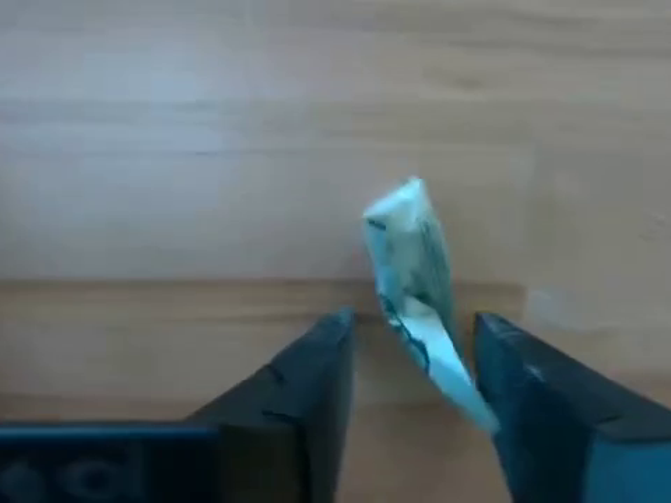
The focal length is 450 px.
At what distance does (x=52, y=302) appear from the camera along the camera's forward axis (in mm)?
110

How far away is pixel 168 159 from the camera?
0.10 metres

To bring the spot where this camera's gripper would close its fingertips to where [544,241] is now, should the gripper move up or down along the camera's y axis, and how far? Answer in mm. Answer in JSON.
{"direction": "up", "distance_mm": 23}

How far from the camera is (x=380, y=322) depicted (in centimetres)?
11.0

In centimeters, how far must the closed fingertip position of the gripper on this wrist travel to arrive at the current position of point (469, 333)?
1.3

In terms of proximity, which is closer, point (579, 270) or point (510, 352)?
point (510, 352)

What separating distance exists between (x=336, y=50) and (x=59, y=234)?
74 millimetres

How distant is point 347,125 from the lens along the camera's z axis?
10.1 centimetres

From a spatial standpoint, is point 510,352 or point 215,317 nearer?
point 510,352

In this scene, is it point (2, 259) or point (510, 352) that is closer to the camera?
point (510, 352)

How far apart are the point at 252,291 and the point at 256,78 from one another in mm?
48

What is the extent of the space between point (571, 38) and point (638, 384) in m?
0.09

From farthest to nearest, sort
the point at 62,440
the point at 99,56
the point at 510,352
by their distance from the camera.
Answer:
the point at 99,56 → the point at 510,352 → the point at 62,440

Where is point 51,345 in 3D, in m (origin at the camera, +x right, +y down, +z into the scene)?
(-0.067, 0.022, 0.112)

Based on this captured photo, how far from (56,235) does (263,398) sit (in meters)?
0.07

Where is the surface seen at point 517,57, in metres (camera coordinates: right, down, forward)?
(0.041, -0.043, 0.097)

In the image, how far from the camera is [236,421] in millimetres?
60

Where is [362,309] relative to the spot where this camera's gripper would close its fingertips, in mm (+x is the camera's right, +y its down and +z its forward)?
(-14, -6, 2)

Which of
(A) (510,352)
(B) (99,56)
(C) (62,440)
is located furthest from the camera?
(B) (99,56)

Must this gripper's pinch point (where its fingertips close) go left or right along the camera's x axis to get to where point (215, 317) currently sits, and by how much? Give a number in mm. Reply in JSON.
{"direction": "left", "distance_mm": 49}

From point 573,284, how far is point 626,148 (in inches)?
1.36

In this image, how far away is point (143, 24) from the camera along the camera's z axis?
9.8cm

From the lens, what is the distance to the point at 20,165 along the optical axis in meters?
0.10

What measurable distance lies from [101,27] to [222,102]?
2.8 centimetres

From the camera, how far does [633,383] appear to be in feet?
0.37

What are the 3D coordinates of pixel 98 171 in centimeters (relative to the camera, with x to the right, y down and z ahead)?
(-5.2, -1.8, 10.4)

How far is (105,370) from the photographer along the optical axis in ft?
0.37
